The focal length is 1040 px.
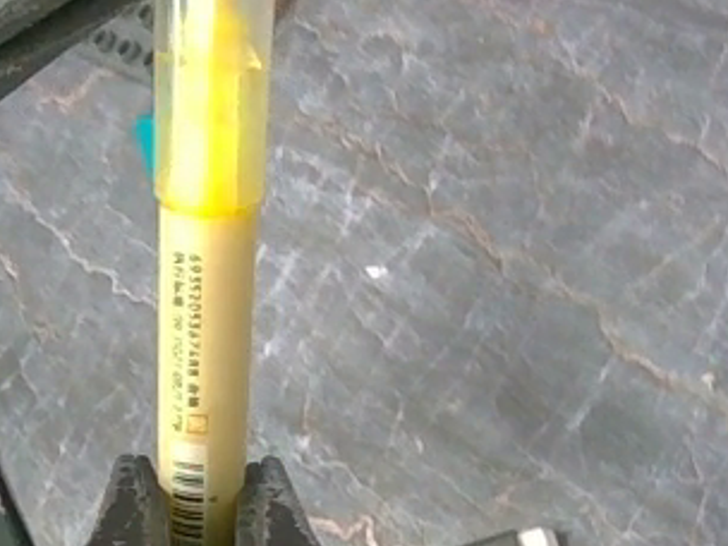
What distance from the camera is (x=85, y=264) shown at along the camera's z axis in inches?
15.51

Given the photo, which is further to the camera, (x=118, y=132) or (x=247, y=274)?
(x=118, y=132)

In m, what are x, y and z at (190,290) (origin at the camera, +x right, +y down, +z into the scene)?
(-0.019, 0.002, 0.114)

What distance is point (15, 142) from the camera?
0.436 m

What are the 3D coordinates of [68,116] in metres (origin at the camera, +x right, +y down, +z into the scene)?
(-0.124, -0.065, 0.426)

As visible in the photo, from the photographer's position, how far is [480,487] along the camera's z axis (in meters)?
0.296

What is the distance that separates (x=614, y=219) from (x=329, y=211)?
9.3 centimetres

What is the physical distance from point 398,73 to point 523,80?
0.044 m

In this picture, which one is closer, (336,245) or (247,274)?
(247,274)

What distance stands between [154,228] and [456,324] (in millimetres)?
129

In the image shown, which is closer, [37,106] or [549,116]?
[549,116]

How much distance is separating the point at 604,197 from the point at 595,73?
4.0 cm

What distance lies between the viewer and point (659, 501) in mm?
274

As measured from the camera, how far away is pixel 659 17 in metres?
0.321

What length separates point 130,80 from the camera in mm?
415

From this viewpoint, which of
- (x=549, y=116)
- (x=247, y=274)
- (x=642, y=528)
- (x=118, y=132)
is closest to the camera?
(x=247, y=274)

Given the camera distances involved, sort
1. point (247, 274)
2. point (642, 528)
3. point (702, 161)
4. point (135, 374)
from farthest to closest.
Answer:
point (135, 374) → point (702, 161) → point (642, 528) → point (247, 274)

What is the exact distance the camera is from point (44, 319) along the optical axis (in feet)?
1.295

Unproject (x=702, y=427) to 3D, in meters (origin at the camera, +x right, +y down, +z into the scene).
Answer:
(0.086, 0.040, 0.276)

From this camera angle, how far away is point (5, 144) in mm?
439

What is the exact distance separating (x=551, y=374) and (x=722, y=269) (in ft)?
0.169

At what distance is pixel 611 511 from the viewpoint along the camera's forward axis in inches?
10.97

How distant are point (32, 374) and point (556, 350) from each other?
20.3cm
